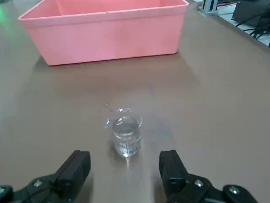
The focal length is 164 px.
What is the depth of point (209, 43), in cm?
40.8
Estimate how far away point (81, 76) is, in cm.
33.3
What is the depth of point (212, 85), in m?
0.29
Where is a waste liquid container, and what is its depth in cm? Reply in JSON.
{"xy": [105, 31], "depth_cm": 32.0}
